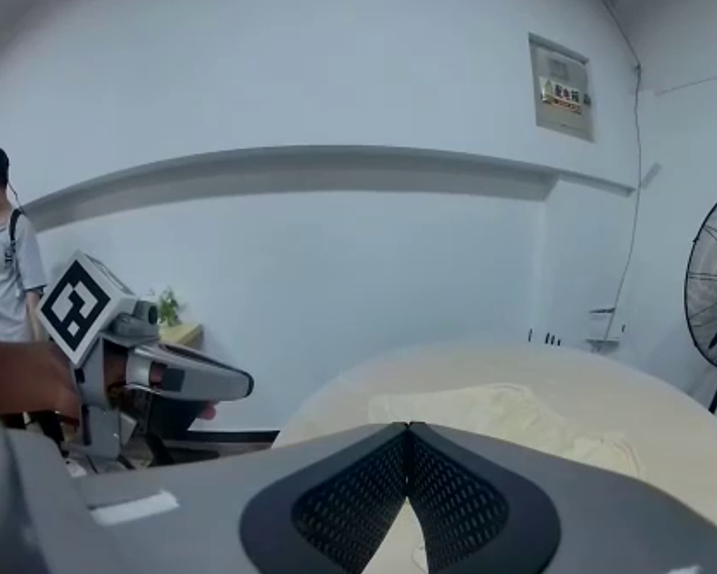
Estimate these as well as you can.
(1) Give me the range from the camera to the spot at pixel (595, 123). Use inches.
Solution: roughly 35.7 in
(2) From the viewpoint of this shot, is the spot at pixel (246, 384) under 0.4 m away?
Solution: yes
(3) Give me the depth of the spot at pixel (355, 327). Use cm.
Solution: roughly 125.0 cm
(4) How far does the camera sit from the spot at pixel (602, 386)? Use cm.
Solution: roughly 45.0 cm
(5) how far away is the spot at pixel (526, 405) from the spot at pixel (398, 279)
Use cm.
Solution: roughly 82.8 cm
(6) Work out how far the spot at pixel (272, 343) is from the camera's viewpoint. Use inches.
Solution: roughly 49.6 in
